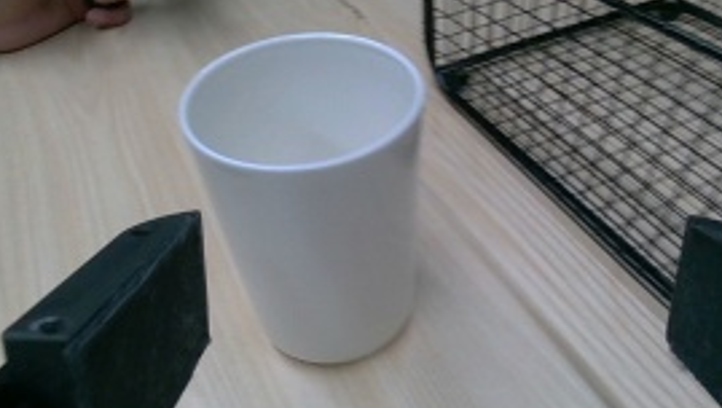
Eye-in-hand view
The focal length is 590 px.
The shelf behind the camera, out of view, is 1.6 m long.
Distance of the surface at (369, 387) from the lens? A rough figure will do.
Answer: 22 centimetres
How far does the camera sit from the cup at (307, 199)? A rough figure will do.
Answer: 16 centimetres
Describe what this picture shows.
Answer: A plain white cup stands on a light wooden surface between two dark gripper fingers, with a black wire mesh basket to the right and part of a hand at the top left.
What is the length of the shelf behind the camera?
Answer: The shelf is 1.6 m long.
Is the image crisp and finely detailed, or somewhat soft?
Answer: The image is somewhat soft, with little fine detail.
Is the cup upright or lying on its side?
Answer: The cup is upright.
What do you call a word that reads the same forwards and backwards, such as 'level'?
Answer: It is called a palindrome.
